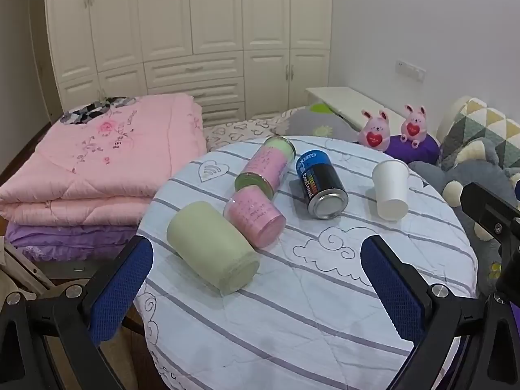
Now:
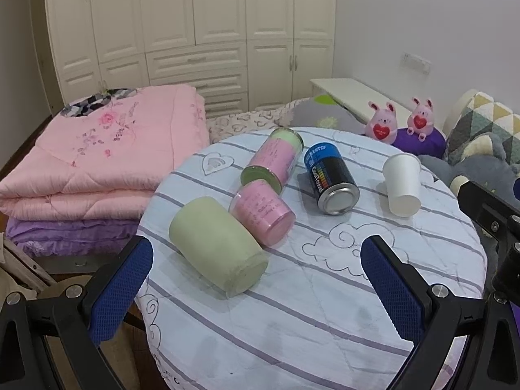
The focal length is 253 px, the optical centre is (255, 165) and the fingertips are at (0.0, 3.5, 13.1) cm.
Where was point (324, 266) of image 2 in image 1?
[313, 267]
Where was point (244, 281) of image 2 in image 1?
[237, 280]
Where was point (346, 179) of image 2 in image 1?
[335, 184]
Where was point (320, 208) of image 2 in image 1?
[311, 213]
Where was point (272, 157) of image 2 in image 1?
[264, 165]
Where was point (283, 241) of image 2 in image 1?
[274, 243]
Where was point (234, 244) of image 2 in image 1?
[228, 246]
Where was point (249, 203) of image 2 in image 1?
[242, 208]
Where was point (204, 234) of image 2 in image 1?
[199, 235]
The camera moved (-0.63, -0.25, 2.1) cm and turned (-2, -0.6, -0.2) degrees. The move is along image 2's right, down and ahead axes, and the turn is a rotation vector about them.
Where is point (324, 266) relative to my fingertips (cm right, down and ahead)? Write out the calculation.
Match in image 1: (313, 267)
Lens distortion: too large to triangulate
Estimated depth ~ 28.8 cm
Right of the camera ~ 8.6 cm
Down from the camera ~ 12.6 cm
From the fingertips = (right, down, depth) - fingertips = (8.6, 12.6, 28.8) - (0.0, 3.5, 13.1) = (8.6, 9.1, 15.7) cm
Would the fingertips close on that exact spot? no
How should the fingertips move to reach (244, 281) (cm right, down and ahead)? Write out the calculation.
Match in image 1: (237, 280)
Lens distortion: too large to triangulate
Estimated depth ~ 24.9 cm
Right of the camera ~ -1.2 cm
Down from the camera ~ 12.3 cm
From the fingertips = (right, down, depth) - fingertips = (-1.2, 12.3, 24.9) - (0.0, 3.5, 13.1) = (-1.2, 8.8, 11.8) cm
Would the fingertips close on that exact spot? no
